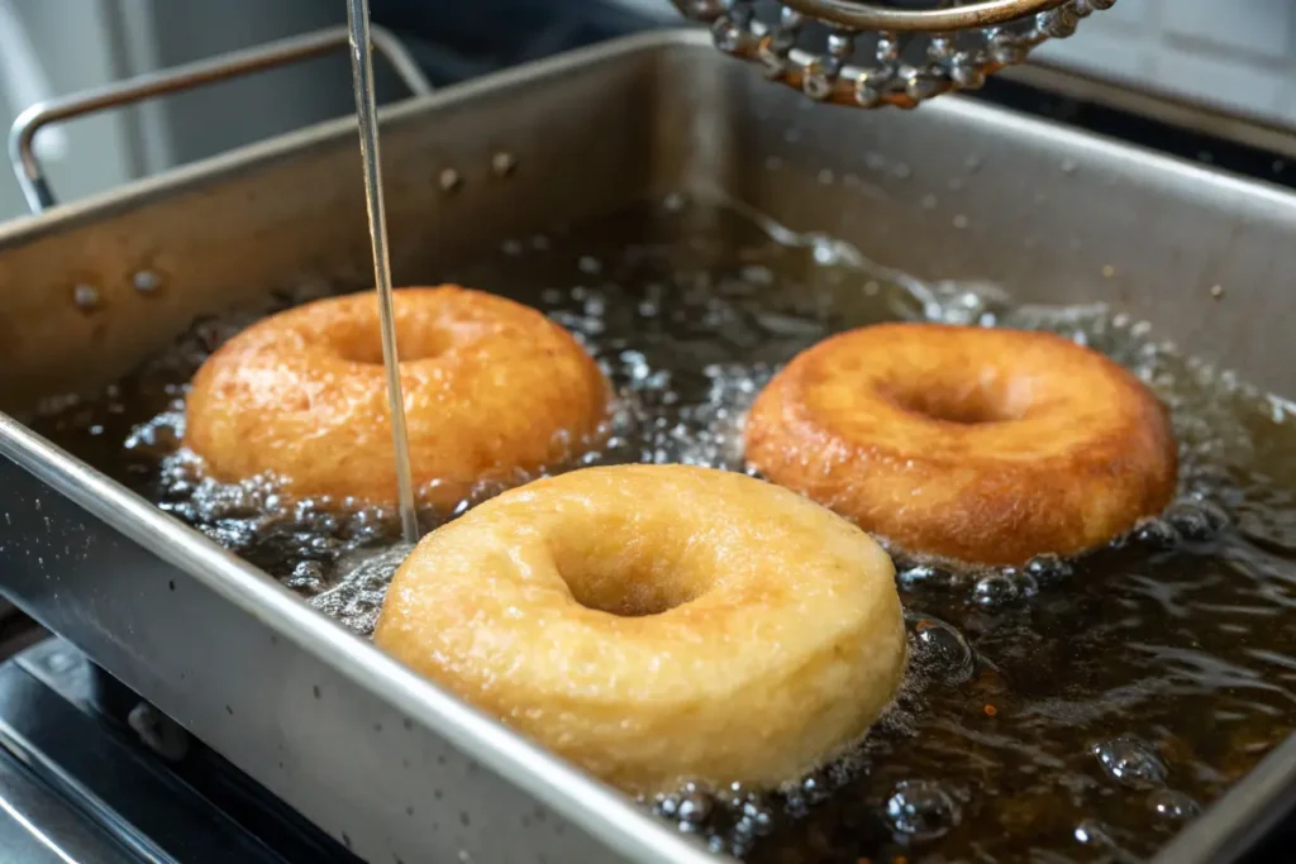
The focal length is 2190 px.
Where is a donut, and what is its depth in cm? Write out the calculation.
Position in the image: (658, 625)
Edges: (386, 597), (904, 652)
Span in the image = √((904 - 386)² + (652 - 597)²) = 521 px
Actual span ≈ 8.8 cm
Depth = focal length · actual span / span in the image = 2190 · 8.8 / 521 = 37.0 cm
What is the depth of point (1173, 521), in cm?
44.6
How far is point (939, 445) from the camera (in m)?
0.44
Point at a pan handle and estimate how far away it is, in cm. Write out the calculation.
Position in the image: (184, 80)
Edges: (9, 143), (390, 34)
Span in the image = √((390 - 9)² + (143 - 34)²) = 396 px
Actual span ≈ 9.1 cm
Depth = focal length · actual span / span in the image = 2190 · 9.1 / 396 = 50.3 cm
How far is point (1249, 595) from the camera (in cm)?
42.6
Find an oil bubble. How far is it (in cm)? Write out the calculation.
Position in the image: (922, 810)
Edges: (886, 805), (962, 816)
Span in the image = √((962 - 886)² + (816 - 805)²) = 77 px
Actual span ≈ 1.3 cm
Depth = focal length · actual span / span in the image = 2190 · 1.3 / 77 = 37.0 cm
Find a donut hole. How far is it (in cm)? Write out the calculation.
Position in the image: (627, 573)
Edges: (553, 558), (705, 588)
Span in the image = √((705 - 553)² + (588 - 558)²) = 155 px
Actual span ≈ 2.8 cm
Depth = focal length · actual span / span in the image = 2190 · 2.8 / 155 = 39.6 cm
